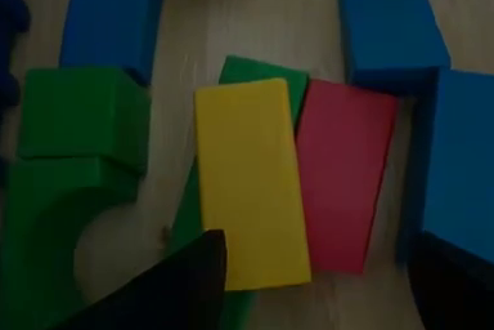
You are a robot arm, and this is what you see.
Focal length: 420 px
1. If the wrist camera rolled 180 degrees about its lens axis, on which side of the yellow block near column 252, row 182 would the blue block near column 474, row 165 appear, right or left?
A) right B) left
B
2. Fill the blank with left or right so the sentence is correct for the camera view: 'The gripper is not to the ___ of the blue block near column 474, row 165.'
A) right B) left
A
3. Splitting the image with a vertical line between the yellow block near column 252, row 182 and the red block near column 344, row 172, is the red block near column 344, row 172 in the right or left part?
A) right B) left
A
4. Moving sideways at a steady speed, the red block near column 344, row 172 would exit the picture slowest by heading which way, right or left?
A) right B) left
B
